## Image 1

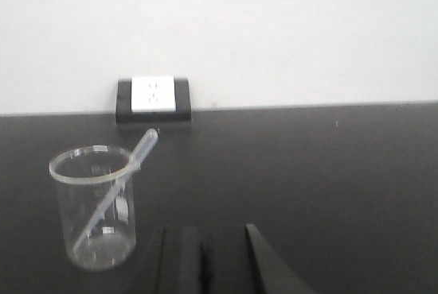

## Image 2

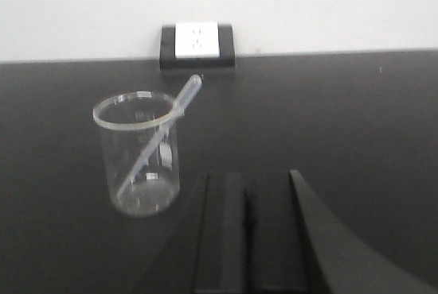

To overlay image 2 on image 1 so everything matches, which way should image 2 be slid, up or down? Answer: down
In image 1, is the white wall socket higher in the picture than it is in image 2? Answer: no
